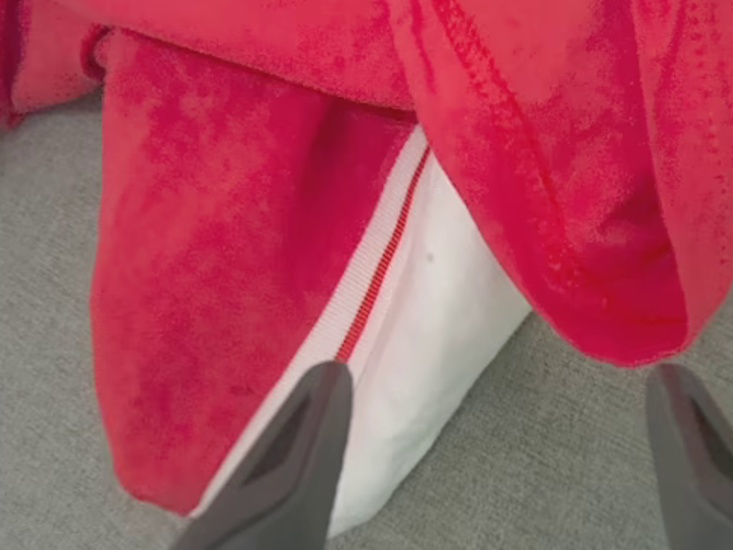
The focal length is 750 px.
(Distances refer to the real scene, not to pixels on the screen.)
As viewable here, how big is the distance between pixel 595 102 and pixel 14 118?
0.730 ft

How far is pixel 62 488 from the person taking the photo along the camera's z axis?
224 millimetres

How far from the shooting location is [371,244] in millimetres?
167

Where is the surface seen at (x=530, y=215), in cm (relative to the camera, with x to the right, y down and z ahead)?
(2.8, -1.0, 12.8)

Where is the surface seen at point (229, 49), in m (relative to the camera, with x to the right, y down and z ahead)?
(-0.029, -0.049, 0.168)

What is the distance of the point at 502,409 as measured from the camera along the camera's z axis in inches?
6.72

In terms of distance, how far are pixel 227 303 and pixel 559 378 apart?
75 mm

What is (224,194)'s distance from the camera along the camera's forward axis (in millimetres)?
171

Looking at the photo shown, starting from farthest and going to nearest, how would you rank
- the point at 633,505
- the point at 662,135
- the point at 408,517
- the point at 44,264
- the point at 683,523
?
the point at 44,264
the point at 408,517
the point at 633,505
the point at 662,135
the point at 683,523

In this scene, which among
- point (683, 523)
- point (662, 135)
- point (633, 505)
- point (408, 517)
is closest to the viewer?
point (683, 523)

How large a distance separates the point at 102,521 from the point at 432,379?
109mm

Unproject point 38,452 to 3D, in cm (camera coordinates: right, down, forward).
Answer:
(-9.2, 5.0, 23.2)

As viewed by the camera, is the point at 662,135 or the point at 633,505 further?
the point at 633,505

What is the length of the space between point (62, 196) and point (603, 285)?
0.192m

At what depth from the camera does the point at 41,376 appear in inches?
9.41

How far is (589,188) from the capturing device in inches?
4.99

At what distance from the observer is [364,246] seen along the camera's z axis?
0.169m

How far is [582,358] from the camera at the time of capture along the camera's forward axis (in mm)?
166

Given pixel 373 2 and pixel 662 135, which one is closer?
pixel 662 135

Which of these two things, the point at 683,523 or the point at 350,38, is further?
the point at 350,38

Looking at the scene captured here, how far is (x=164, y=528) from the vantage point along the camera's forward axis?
203mm

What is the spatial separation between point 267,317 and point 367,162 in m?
0.042
